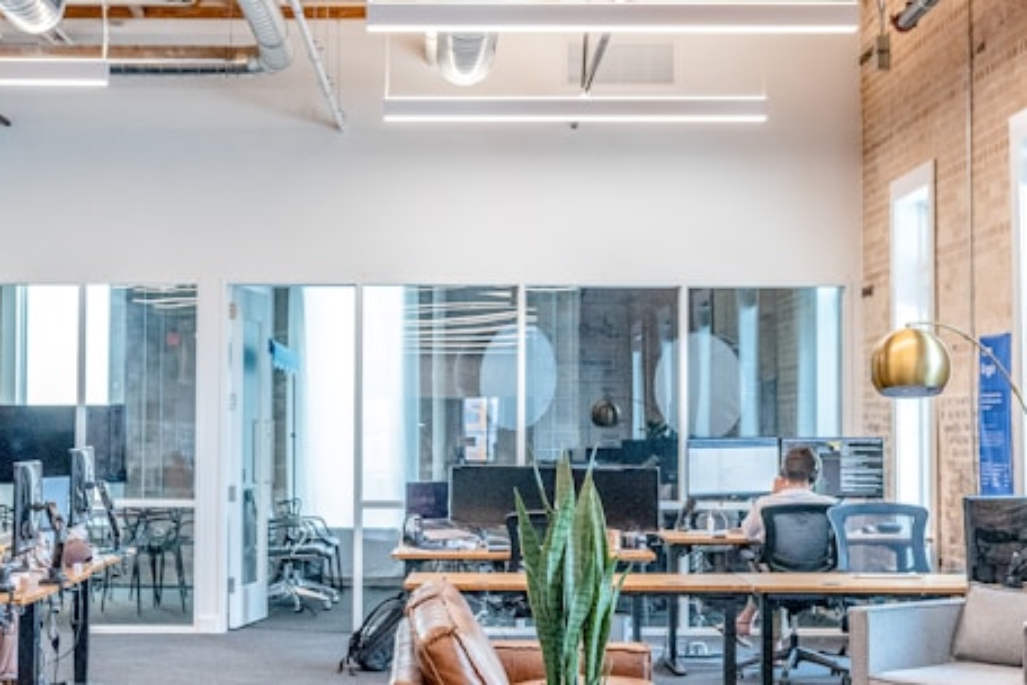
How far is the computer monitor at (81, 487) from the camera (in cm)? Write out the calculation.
Endpoints: (82, 446), (80, 526)
Actual size ≈ 36.7 cm
Apparent size = sqrt((82 - 80)^2 + (526 - 446)^2) = 80 px
Focal length ≈ 1730 px
Distance = focal length * actual size / apparent size = 1730 * 36.7 / 80 = 793.6 cm
